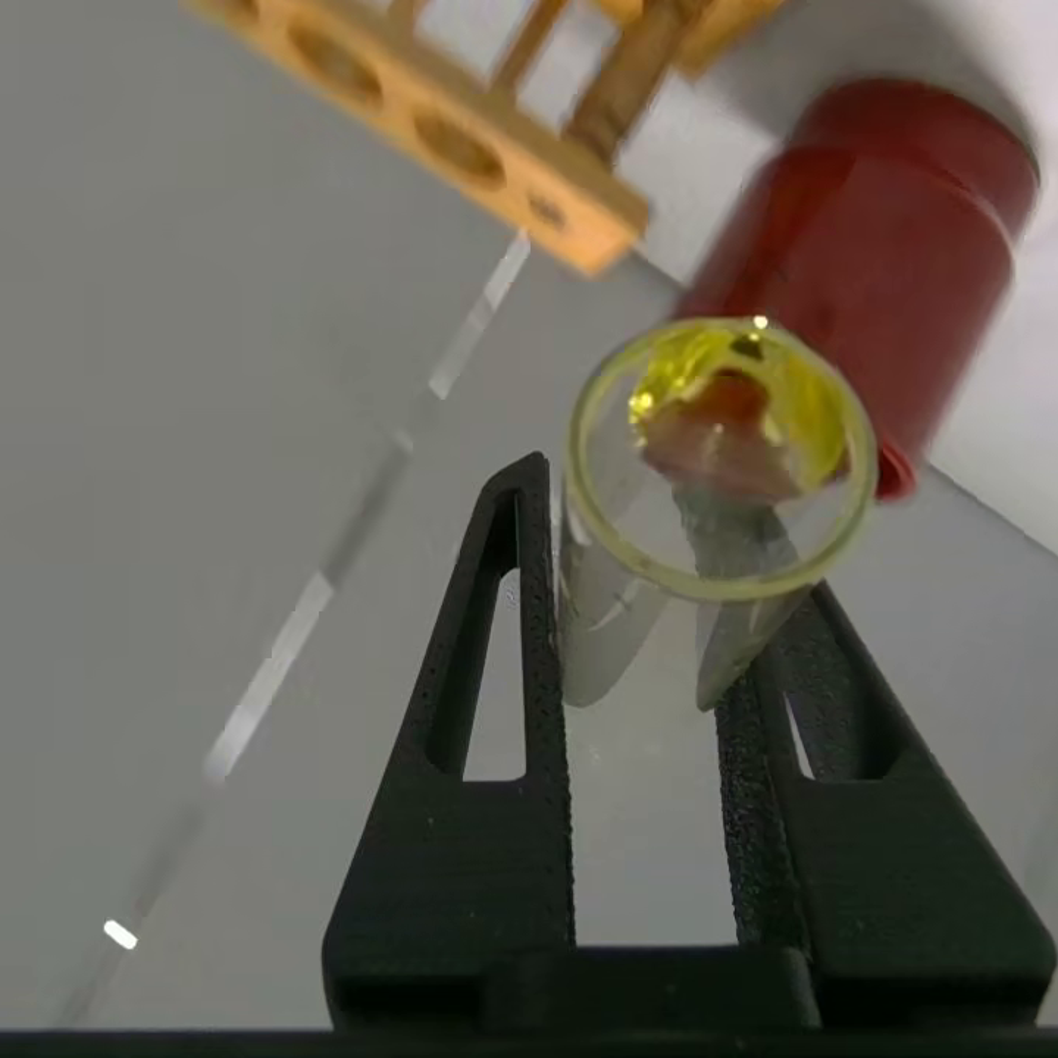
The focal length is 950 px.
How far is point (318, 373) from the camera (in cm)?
39.9
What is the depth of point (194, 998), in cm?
40.4
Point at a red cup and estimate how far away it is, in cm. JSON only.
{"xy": [877, 222], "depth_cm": 23.1}
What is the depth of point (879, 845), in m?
0.07
